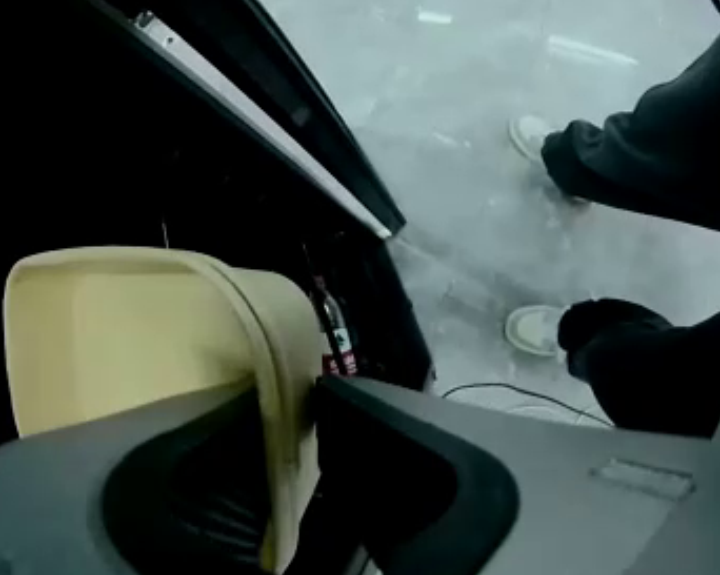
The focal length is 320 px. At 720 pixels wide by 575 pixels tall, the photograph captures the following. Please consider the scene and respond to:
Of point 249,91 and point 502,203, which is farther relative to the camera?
point 502,203

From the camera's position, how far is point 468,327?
0.797 metres

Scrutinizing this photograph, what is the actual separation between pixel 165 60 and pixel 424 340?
778 millimetres

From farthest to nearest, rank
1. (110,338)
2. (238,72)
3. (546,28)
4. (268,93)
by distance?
1. (546,28)
2. (268,93)
3. (238,72)
4. (110,338)

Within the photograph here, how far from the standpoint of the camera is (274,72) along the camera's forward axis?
8.42 inches

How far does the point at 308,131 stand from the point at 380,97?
701 mm

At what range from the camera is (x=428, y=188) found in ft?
2.713

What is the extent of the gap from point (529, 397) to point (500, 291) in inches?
10.40

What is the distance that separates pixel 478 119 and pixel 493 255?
37.5 cm

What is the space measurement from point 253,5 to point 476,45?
3.081 feet

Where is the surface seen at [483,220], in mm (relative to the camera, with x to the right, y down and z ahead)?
(315, -162, 792)

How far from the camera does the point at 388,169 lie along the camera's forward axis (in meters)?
0.855

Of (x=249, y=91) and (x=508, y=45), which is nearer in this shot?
(x=249, y=91)

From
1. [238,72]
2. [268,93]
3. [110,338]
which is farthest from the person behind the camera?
[268,93]

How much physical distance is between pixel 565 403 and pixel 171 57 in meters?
0.956

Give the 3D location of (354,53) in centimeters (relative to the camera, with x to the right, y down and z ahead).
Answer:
(1.2, -77.3, 89.0)

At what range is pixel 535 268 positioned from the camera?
0.758m

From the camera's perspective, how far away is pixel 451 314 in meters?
0.808

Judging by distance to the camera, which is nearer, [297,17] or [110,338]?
[110,338]

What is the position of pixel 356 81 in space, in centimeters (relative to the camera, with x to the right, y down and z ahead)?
(1.3, -65.2, 88.6)

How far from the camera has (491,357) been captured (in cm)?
78.1

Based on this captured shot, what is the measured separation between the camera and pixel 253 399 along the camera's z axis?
9.1cm

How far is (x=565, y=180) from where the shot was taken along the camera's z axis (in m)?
0.651
